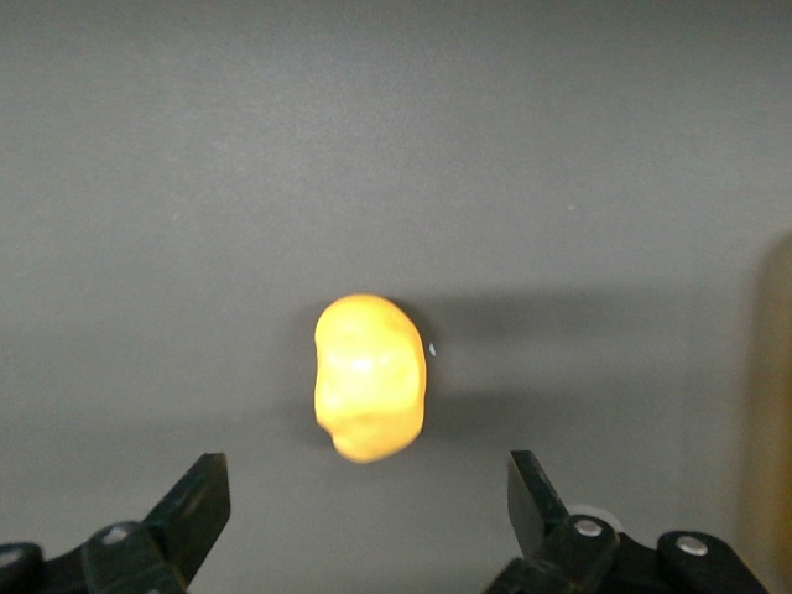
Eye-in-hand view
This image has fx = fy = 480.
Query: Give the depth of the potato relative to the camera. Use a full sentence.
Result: The estimated depth of the potato from the camera is 0.253 m.
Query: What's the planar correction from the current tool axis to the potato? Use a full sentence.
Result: In the wrist camera view, aligning the jaws with the potato takes a move of 0.006 m to the left and 0.006 m up.
